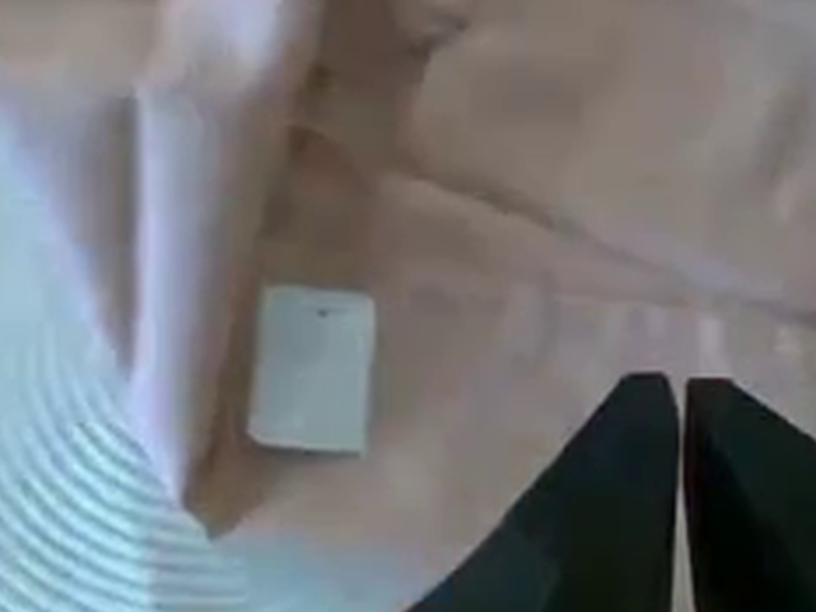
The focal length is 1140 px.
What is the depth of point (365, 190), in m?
0.384
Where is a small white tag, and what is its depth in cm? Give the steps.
Position in the image: (320, 323)
Edges: (308, 447), (318, 290)
Size in pixels = sqrt((318 - 308)^2 + (447 - 290)^2) = 157 px
Actual size: about 5.0 cm
Distance = focal length * actual size / size in pixels = 1140 * 5.0 / 157 = 36.3 cm
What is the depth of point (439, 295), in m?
0.377
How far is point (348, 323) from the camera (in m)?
0.369
